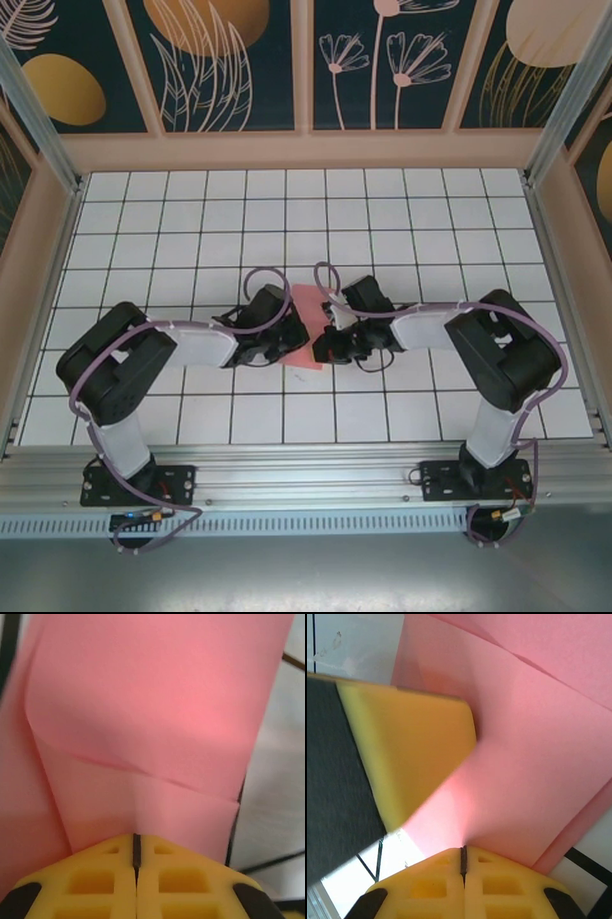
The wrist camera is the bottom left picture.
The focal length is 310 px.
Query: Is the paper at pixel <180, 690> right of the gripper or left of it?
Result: right
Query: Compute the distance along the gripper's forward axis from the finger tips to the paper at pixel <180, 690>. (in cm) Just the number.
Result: 2.8
